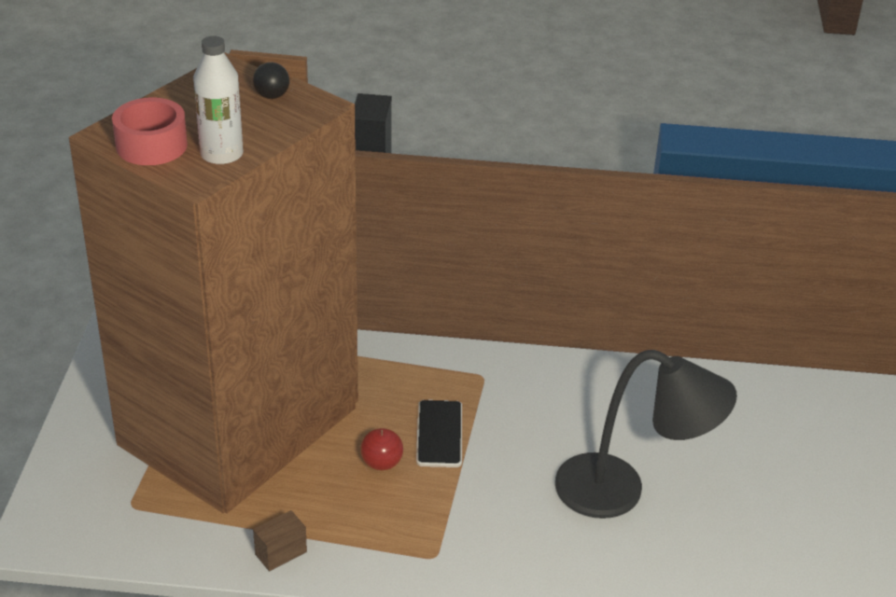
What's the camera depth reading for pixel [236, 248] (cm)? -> 206 centimeters.
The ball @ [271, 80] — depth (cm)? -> 213 centimeters.
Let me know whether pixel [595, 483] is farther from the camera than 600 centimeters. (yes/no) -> No.
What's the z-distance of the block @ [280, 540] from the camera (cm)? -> 221 centimeters.
